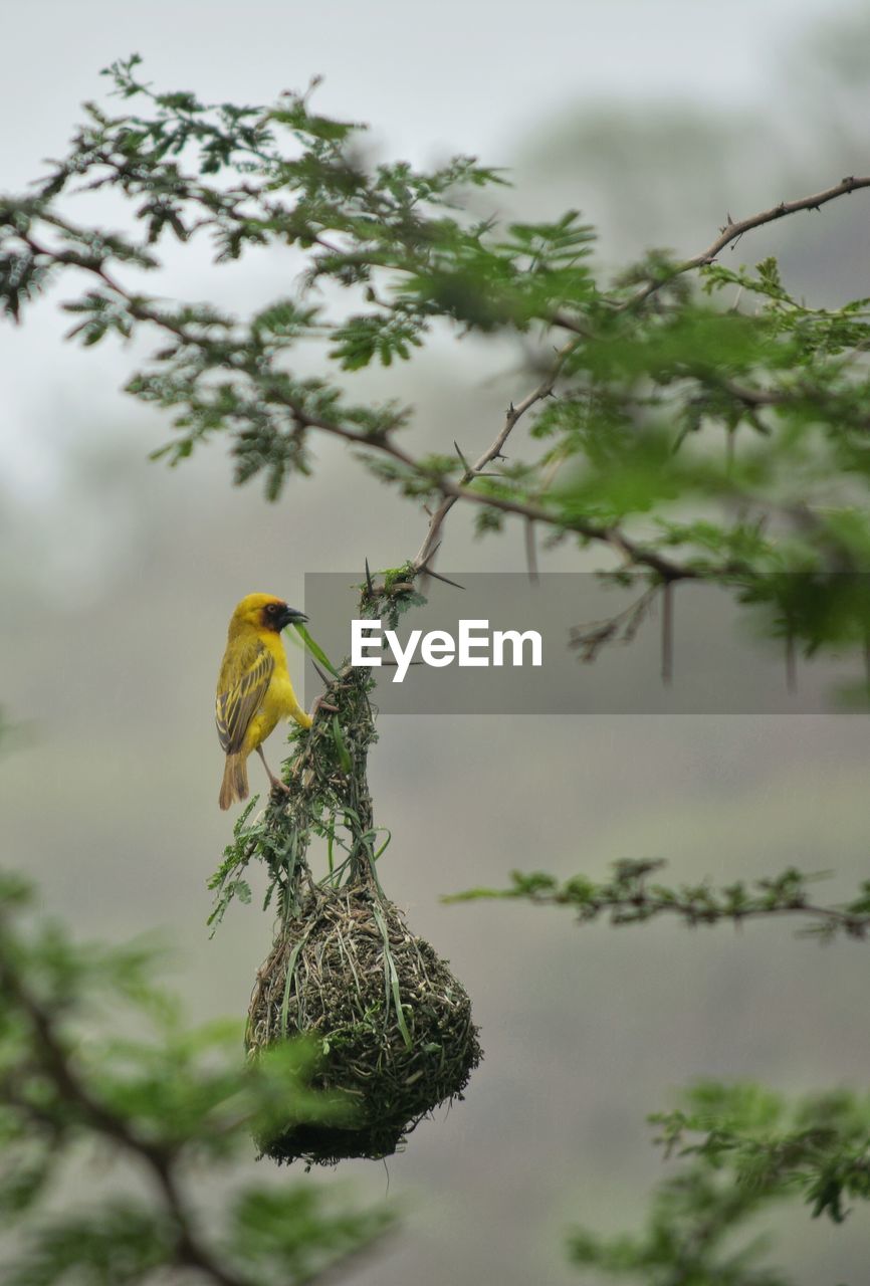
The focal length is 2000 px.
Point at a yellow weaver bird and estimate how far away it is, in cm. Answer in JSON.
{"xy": [253, 689], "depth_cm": 124.3}
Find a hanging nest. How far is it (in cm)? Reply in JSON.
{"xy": [348, 949], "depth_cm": 108.0}
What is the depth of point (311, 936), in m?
1.09
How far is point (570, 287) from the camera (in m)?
0.78
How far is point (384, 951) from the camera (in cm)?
108.2
